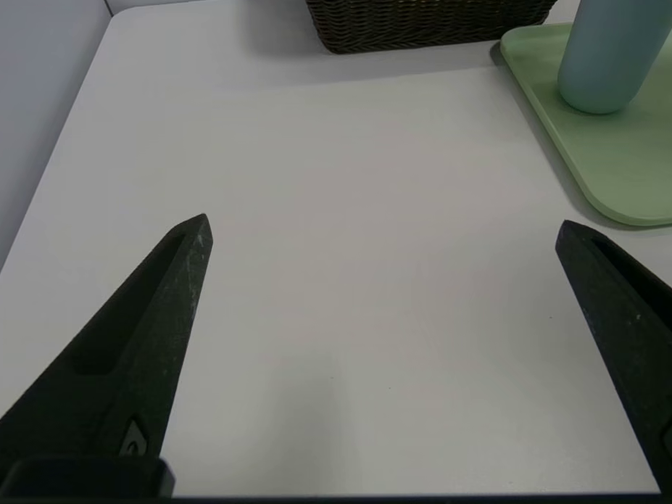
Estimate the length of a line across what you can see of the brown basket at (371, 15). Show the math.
Actual span ≈ 23.9 cm
Edges: (312, 17), (544, 17)
Apparent span = 544 - 312 = 232 px
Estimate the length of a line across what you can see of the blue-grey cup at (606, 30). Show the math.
Actual span ≈ 6.9 cm
Edges: (576, 14), (656, 56)
Apparent span = √((656 - 576)² + (56 - 14)²) = 90 px
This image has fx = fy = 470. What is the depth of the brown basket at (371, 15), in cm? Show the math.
Distance from the camera = focal length × actual span / apparent span = 470 × 23.9 / 232 = 48.4 cm
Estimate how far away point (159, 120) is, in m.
0.43
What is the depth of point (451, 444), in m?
0.24
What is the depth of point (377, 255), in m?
0.32
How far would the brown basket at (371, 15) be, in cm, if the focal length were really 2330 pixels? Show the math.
Distance from the camera = focal length × actual span / apparent span = 2330 × 23.9 / 232 = 240.0 cm
